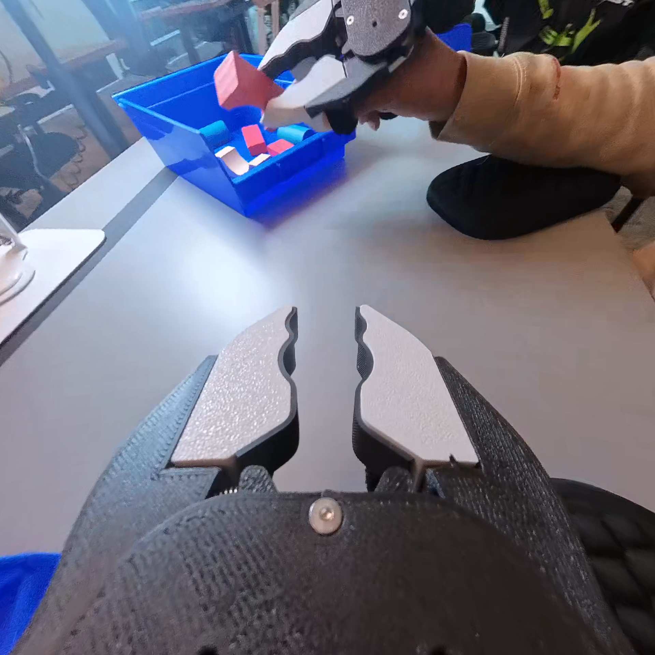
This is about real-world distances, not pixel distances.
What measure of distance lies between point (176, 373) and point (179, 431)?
0.191 metres

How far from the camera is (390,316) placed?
241mm

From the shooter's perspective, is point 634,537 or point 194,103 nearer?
point 634,537

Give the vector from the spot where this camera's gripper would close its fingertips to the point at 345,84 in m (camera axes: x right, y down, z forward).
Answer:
(0.015, -0.189, 0.079)

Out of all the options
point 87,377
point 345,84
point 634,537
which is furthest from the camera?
point 87,377

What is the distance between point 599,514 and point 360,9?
0.359 metres

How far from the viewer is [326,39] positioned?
235mm

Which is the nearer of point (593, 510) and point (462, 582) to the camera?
point (462, 582)

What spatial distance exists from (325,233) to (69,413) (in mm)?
292

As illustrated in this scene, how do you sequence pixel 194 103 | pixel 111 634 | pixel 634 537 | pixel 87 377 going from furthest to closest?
pixel 194 103 → pixel 87 377 → pixel 634 537 → pixel 111 634

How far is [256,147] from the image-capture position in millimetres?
447

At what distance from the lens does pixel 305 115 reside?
0.249 meters

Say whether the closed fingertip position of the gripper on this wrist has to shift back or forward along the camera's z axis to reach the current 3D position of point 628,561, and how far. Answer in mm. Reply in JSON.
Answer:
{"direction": "back", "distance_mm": 22}

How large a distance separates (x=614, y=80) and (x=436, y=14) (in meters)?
0.177

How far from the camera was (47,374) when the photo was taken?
0.825 feet

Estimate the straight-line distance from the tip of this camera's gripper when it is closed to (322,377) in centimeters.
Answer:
8.6

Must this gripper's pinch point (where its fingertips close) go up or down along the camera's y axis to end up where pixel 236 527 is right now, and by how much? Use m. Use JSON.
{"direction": "down", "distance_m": 0.044}

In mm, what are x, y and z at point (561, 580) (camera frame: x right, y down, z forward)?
(39, 42, 46)

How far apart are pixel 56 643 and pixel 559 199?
1.284 feet

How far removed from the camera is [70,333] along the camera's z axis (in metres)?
0.278

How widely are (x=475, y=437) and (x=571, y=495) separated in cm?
12.6

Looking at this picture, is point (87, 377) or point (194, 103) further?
point (194, 103)

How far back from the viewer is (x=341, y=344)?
9.08 inches

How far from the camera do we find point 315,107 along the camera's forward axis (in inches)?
9.42

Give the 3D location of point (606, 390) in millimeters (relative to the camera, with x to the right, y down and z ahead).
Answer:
(186, 42, 183)

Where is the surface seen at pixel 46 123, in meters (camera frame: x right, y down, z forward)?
(-1.473, -1.071, 1.441)

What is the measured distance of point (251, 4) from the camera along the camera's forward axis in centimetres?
271.9
